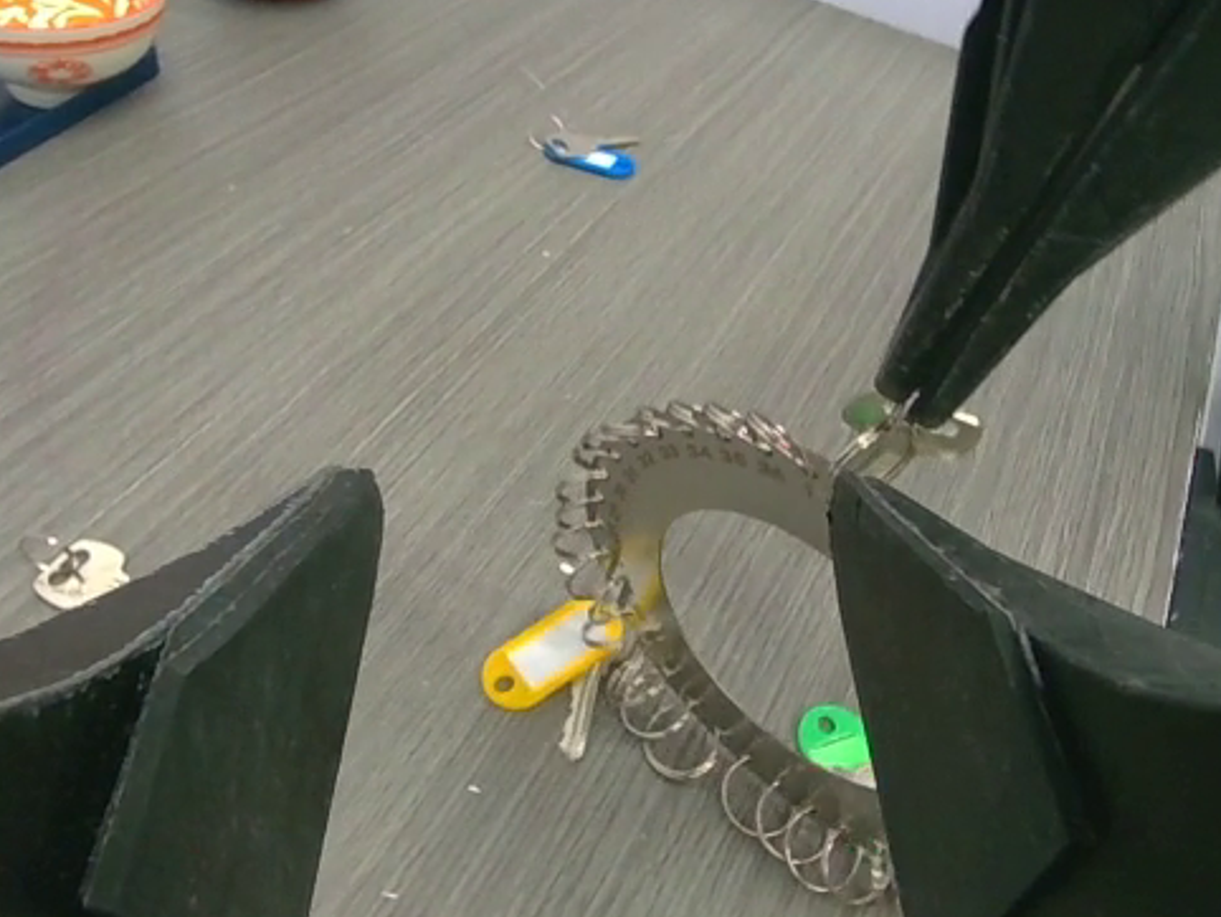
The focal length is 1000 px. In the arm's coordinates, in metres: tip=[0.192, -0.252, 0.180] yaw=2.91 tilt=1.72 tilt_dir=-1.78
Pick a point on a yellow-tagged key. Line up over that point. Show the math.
Yellow-tagged key: at (550, 657)
Where the gripper would land: (554, 907)
Offset right in the picture ≈ -0.004 m
Offset up in the picture ≈ 0.069 m
Picture right, in the arm's axes = (cos(yaw), sin(yaw)) = (cos(2.91), sin(2.91)) = (-0.973, 0.230)
Picture up, in the arm's axes = (-sin(yaw), cos(yaw)) = (-0.230, -0.973)
Move = offset right · picture right + offset up · picture up = -0.004 · (-0.973, 0.230) + 0.069 · (-0.230, -0.973) = (-0.012, -0.068) m
Goal = tip + move = (0.192, -0.252) + (-0.012, -0.068) = (0.180, -0.320) m
Length of the move = √((-0.012)² + (-0.068)²) = 0.069 m
Lined up before the move (within 0.02 m)? 0.069 ≥ 0.02, so no
